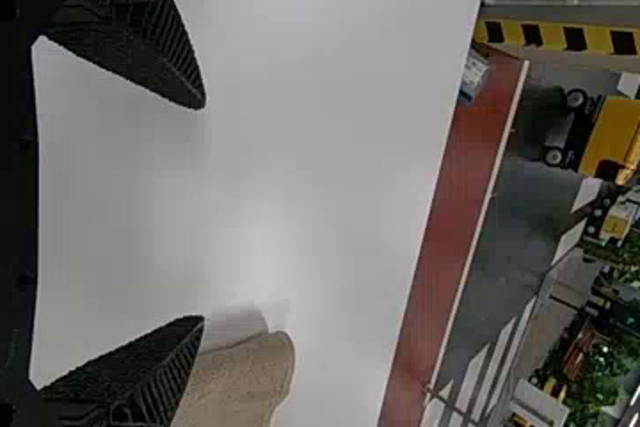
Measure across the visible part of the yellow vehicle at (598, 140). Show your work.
Real size ≈ 68.7 cm
Opposite edges: (589, 174), (610, 97)
Apparent size = sqrt((610 - 589)^2 + (174 - 97)^2) = 80 px
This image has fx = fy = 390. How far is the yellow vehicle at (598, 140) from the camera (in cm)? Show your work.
Depth = focal length * real size / apparent size = 390 * 68.7 / 80 = 334.9 cm
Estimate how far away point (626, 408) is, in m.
8.698
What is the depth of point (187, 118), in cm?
23.4
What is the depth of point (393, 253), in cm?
48.6
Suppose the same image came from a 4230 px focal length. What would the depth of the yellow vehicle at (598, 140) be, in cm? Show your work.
Depth = focal length * real size / apparent size = 4230 * 68.7 / 80 = 3632.5 cm
